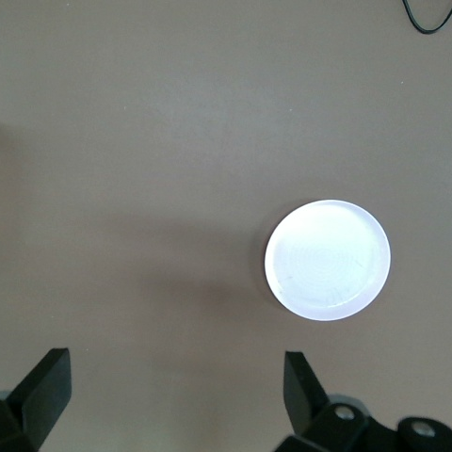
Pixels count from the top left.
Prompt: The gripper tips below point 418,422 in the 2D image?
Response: No.

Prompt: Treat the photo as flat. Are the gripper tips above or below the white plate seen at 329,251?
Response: Below.

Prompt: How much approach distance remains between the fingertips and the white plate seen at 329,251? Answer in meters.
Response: 0.388 meters.

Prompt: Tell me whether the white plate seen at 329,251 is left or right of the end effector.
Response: Right.

